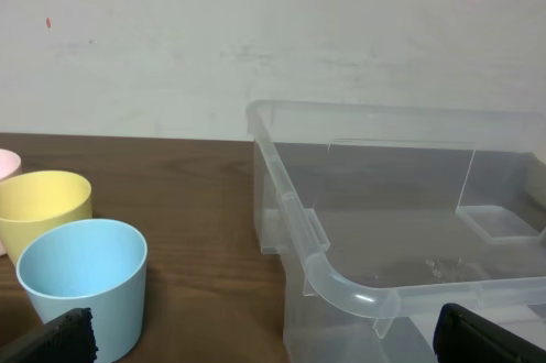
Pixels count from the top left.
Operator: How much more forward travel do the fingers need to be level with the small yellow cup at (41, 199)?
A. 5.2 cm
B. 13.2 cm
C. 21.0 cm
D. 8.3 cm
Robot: C.
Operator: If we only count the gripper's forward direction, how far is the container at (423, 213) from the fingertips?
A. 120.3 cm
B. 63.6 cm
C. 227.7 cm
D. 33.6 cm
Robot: D.
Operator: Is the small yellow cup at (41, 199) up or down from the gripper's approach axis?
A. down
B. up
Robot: A.
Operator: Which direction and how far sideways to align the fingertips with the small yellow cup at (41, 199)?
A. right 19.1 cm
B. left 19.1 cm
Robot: B.
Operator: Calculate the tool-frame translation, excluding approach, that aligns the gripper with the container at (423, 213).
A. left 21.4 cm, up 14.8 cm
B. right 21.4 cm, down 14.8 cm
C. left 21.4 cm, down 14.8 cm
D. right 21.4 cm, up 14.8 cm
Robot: B.
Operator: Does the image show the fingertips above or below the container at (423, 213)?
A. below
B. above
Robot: A.
